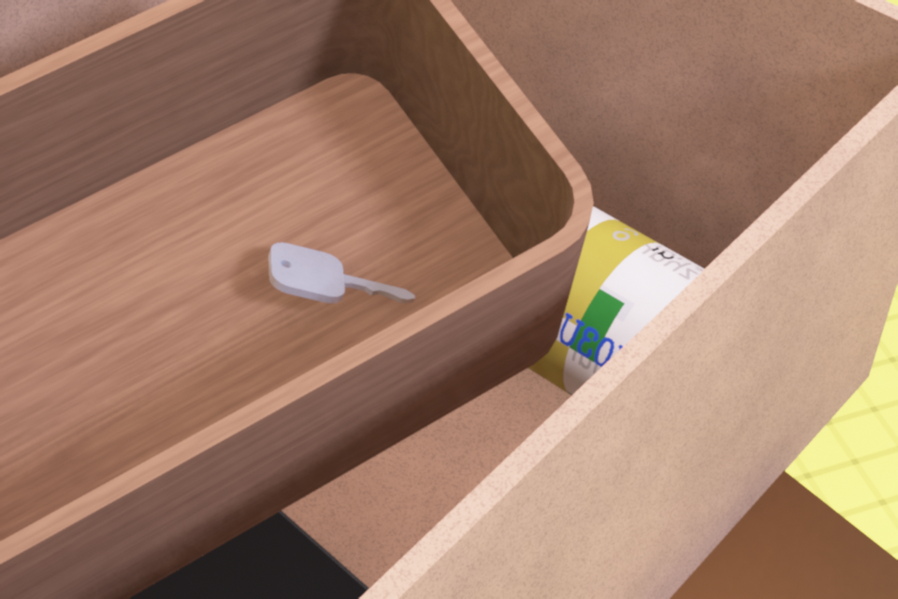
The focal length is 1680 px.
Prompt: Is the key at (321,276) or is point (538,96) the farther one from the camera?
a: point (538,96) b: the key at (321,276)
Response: a

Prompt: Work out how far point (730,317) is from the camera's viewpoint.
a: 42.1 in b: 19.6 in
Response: b

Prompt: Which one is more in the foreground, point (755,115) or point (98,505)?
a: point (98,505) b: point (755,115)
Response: a

